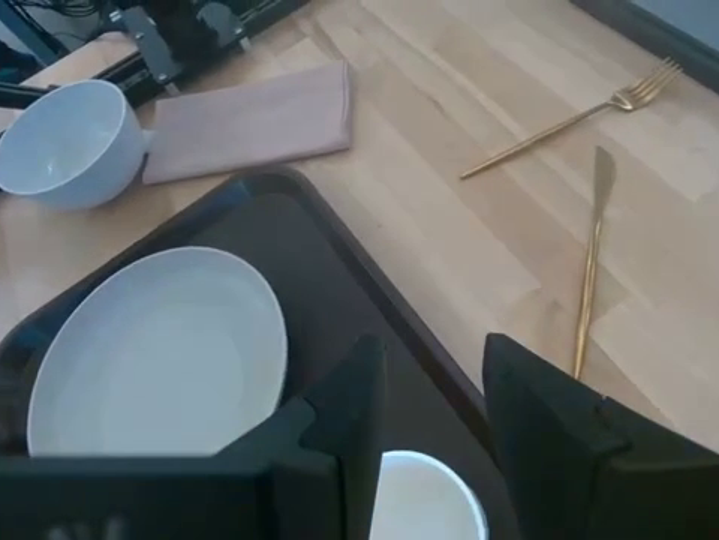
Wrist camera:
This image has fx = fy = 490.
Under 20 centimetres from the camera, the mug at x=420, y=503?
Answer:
No.
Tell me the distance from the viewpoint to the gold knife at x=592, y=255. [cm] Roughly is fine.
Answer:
Around 38 centimetres.
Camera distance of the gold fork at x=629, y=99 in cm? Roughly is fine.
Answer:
Around 43 centimetres.
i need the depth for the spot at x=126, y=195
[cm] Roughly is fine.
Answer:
Around 56 centimetres.
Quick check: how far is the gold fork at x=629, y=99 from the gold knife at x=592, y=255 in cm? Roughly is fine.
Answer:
Around 17 centimetres.
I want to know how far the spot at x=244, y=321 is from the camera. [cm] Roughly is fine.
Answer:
Around 43 centimetres.
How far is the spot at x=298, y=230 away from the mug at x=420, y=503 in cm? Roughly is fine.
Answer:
Around 28 centimetres.
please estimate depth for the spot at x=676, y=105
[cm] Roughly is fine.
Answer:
Around 42 centimetres.
